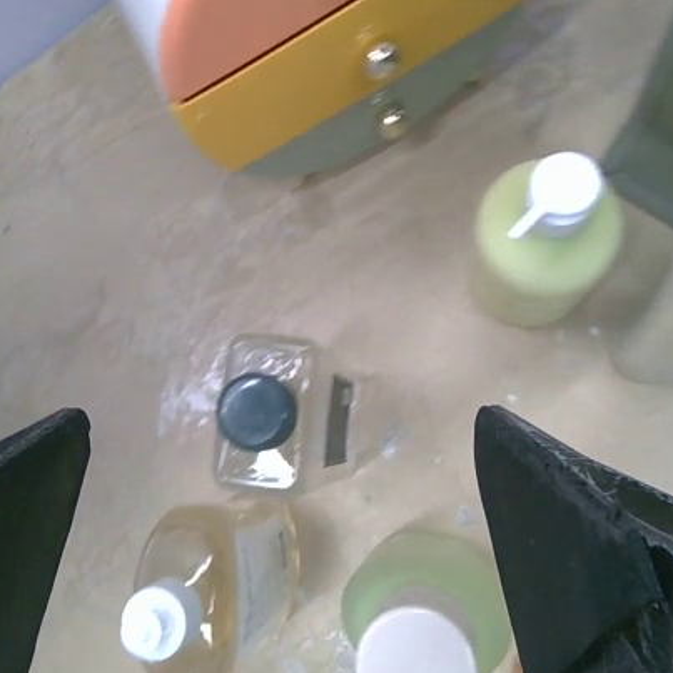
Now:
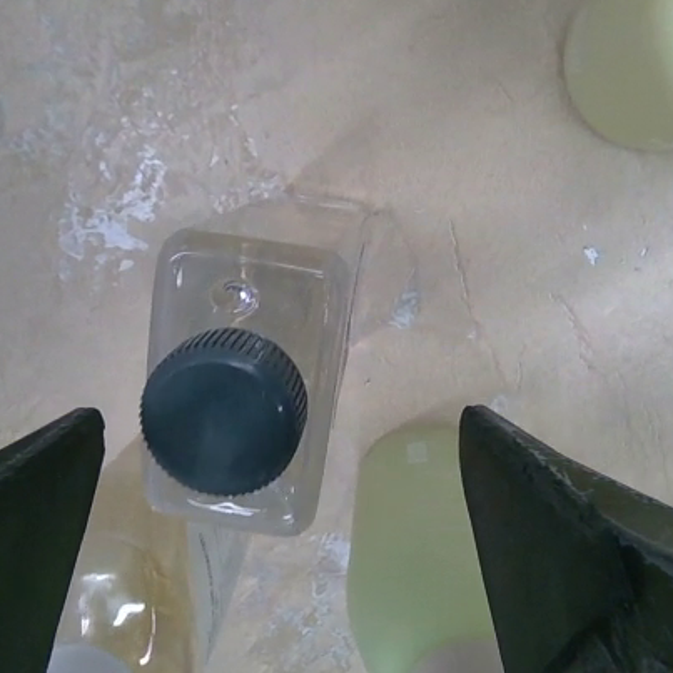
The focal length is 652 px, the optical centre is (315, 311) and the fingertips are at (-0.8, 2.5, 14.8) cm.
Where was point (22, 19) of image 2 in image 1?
[153, 275]
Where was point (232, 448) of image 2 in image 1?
[262, 419]
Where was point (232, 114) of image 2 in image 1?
[275, 322]
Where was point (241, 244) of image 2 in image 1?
[268, 337]
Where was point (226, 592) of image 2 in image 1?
[261, 600]
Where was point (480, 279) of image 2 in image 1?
[439, 419]
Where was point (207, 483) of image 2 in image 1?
[250, 439]
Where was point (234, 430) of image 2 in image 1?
[263, 411]
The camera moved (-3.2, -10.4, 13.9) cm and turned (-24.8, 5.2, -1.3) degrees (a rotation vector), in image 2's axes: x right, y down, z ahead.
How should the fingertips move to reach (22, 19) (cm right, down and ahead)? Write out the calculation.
Same point in image 1: (153, 275)
Lens distortion: too large to triangulate
Depth ≈ 29.9 cm
Right of the camera ≈ -13.6 cm
Down from the camera ≈ -13.6 cm
Offset = (right, down, depth) - fingertips = (-13.6, -13.6, 29.9) - (-0.8, 2.5, 14.8) = (-12.8, -16.1, 15.1) cm
Between the fingers? no
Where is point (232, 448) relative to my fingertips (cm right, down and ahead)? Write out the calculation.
Same point in image 1: (262, 419)
Lens distortion: small
Without the rotation = (262, 419) rotated by (24.8, -5.2, 1.3) degrees = (200, 129)
Shift in y = 129 - 448 = -319 px
Pixels from centre = 129 - 311 = -182 px
Depth = (focal length * move down - pixels from centre * move ahead) / shift = (652 * (-10.4) - (-182) * 13.9) / (-319) = (-6780.8 - (-2529.8)) / (-319) = -4251 / (-319) = 13.3 cm
Right of the camera = (x - centre x) * depth / focal length = (232 - 315) * 13.3 / 652 = -1.7 cm
Down from the camera = (y - centre y) * depth / focal length = (448 - 311) * 13.3 / 652 = 2.8 cm
Offset = (right, down, depth) - fingertips = (-1.7, 2.8, 13.3) - (-0.8, 2.5, 14.8) = (-0.9, 0.3, -1.5) cm
Between the fingers? yes
